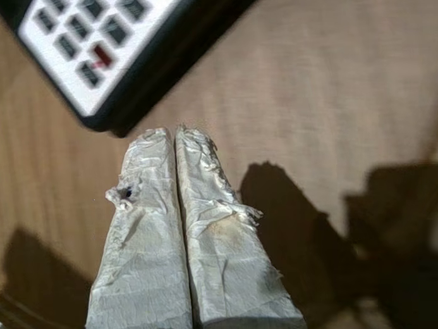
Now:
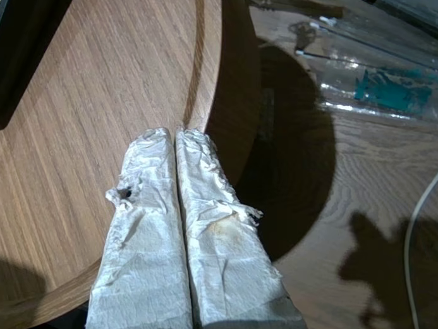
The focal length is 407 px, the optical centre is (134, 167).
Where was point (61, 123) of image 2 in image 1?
hidden
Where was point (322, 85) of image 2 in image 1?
hidden
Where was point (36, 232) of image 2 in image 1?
hidden
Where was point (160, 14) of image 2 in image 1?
[386, 59]
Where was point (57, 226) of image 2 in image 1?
hidden
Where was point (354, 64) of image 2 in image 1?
out of view
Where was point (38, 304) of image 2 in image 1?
out of view
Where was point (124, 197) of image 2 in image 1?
on the gripper
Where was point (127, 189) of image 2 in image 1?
on the gripper
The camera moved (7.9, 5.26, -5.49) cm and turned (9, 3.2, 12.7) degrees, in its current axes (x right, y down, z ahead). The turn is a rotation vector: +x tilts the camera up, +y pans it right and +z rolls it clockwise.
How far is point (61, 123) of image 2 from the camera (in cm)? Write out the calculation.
Match in image 1: hidden, so can't triangulate
Depth ≈ 28.1 cm
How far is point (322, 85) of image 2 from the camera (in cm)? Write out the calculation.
Match in image 1: hidden, so can't triangulate
Depth ≈ 73.9 cm
